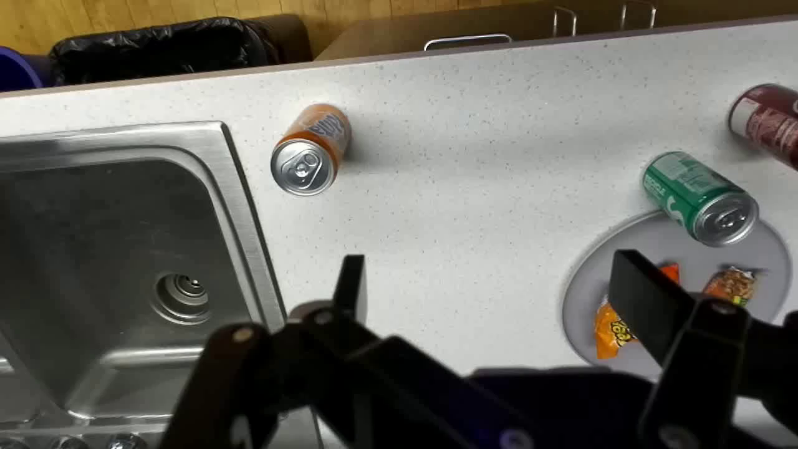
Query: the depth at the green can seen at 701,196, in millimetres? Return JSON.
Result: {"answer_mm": 399}
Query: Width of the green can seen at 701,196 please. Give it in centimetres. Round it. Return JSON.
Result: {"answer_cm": 6}
